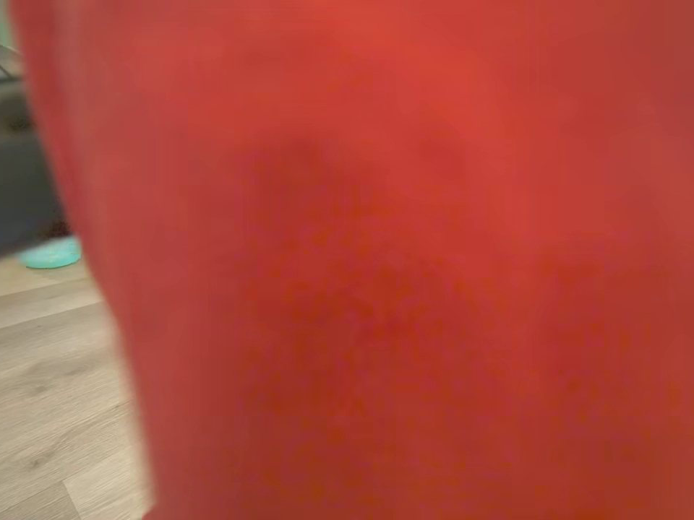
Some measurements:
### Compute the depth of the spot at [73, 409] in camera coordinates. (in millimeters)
about 666 millimeters

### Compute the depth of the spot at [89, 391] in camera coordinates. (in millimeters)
about 720 millimeters

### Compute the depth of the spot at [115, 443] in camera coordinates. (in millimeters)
about 633 millimeters

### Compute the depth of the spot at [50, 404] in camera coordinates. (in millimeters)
about 659 millimeters

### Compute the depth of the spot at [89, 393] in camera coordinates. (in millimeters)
about 718 millimeters

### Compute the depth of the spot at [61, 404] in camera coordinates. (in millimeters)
about 668 millimeters

